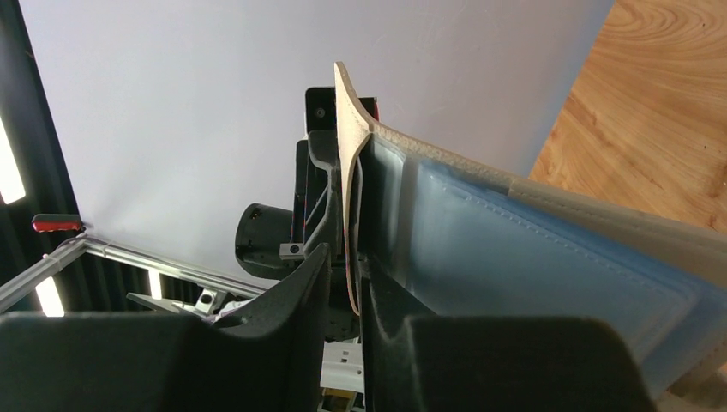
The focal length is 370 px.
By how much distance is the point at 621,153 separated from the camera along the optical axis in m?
0.374

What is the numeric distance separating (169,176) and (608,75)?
2.600 ft

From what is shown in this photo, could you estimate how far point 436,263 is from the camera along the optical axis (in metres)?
0.117

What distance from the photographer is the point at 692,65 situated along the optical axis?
312 millimetres

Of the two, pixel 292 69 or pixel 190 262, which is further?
pixel 190 262

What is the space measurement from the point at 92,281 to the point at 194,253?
237.4 cm

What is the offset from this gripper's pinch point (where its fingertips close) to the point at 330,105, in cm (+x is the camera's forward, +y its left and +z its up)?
(15.4, 1.8, 10.0)

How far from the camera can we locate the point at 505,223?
0.324 ft

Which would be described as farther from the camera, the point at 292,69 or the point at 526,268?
the point at 292,69

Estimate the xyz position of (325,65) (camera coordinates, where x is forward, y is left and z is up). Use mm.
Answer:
(616, 58, 231)

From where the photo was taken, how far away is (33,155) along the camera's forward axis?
6.265 feet

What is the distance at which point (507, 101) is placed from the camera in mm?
590

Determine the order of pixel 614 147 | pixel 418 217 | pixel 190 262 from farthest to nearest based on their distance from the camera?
pixel 190 262, pixel 614 147, pixel 418 217

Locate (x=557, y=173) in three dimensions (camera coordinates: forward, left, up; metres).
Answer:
(0.506, -0.273, 0.041)

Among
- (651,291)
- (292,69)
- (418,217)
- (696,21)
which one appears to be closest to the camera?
(651,291)

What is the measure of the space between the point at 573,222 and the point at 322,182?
0.180m

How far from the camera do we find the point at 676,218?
28.3cm

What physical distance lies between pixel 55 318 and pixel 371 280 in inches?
2.96

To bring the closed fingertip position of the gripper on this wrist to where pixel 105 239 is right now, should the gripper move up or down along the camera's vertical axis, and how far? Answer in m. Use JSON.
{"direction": "down", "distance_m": 0.069}

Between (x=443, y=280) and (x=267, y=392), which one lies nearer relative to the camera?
(x=267, y=392)

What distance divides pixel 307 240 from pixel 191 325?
0.195m

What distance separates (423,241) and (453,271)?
1.3 cm

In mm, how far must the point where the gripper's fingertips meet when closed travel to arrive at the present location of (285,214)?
198

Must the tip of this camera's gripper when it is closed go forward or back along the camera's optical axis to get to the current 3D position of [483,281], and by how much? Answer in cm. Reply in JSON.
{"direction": "back", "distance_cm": 3.9}

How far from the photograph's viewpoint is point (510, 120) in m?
0.603

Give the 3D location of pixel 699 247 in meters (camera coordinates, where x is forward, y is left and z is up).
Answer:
(0.082, -0.076, -0.010)

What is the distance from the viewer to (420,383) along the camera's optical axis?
0.098 feet
